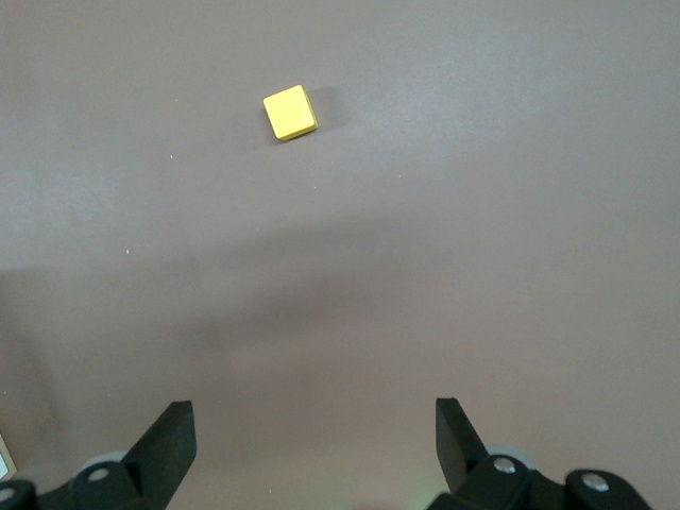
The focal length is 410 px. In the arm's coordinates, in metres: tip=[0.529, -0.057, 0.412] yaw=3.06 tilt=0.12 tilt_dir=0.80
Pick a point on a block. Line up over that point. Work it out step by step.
Block: pixel (289, 106)
Going straight down, the gripper lands at: (353, 238)
Gap right in the picture ≈ -0.074 m
Gap up in the picture ≈ 0.169 m
Picture right, in the arm's axes = (cos(yaw), sin(yaw)) = (cos(3.06), sin(3.06)) = (-0.997, 0.082)
Picture up, in the arm's axes = (-sin(yaw), cos(yaw)) = (-0.082, -0.997)
Move = gap right × picture right + gap up × picture up = -0.074 × (-0.997, 0.082) + 0.169 × (-0.082, -0.997) = (0.060, -0.175) m
New position = tip + move = (0.529, -0.057) + (0.060, -0.175) = (0.589, -0.232) m
Distance to move = √(0.060² + (-0.175)²) = 0.185 m
Lined up before moving (within 0.02 m)? 0.185 ≥ 0.02, so no
